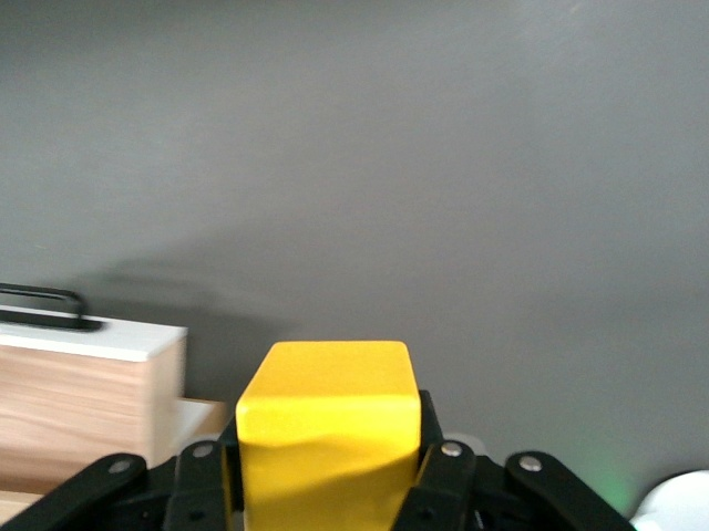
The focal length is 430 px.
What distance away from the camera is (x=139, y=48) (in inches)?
19.56

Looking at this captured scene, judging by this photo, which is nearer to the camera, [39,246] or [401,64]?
[401,64]

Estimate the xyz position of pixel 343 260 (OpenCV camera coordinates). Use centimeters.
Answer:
(-1.7, -0.8, 53.8)

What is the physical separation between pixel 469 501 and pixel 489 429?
53.3 cm

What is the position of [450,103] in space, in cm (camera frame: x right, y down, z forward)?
(10.9, -19.2, 49.9)

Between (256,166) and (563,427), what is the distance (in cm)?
52.6

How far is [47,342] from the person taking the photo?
0.38 meters

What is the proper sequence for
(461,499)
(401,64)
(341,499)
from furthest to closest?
(401,64)
(341,499)
(461,499)

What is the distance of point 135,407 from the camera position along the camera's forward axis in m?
0.40

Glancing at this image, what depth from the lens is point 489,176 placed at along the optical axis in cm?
51.3

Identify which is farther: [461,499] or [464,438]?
[464,438]

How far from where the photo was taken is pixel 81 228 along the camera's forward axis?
0.54 metres

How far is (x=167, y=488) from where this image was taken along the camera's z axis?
10.8cm

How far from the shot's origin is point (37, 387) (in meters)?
0.42

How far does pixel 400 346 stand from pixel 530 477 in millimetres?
60

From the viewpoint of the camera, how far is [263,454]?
11.4 centimetres

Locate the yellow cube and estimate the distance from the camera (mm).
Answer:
(328, 426), 112 mm

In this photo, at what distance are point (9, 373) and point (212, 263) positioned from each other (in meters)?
0.23
